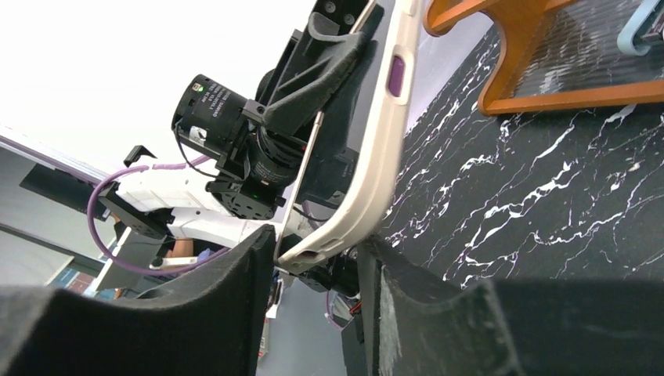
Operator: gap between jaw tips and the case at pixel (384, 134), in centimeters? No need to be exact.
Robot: About 6cm straight-line.
